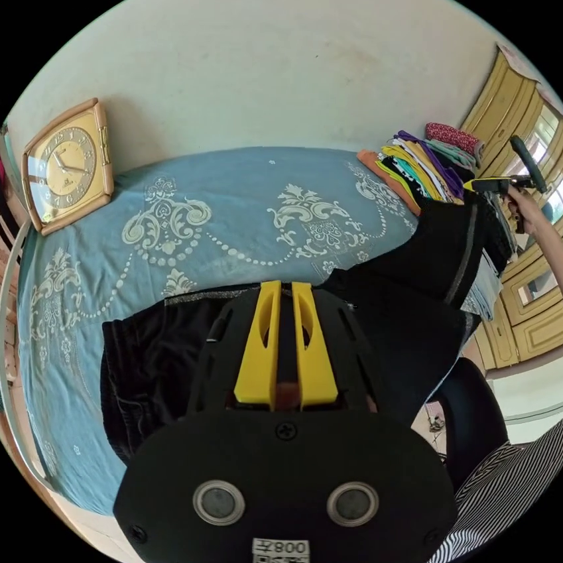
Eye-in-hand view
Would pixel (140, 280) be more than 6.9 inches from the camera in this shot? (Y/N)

Y

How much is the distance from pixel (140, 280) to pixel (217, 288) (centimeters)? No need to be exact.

18 centimeters

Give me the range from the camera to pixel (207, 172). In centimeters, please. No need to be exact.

52 centimeters

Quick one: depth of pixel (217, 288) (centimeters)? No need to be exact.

35 centimeters

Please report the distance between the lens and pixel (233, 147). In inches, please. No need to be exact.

24 inches

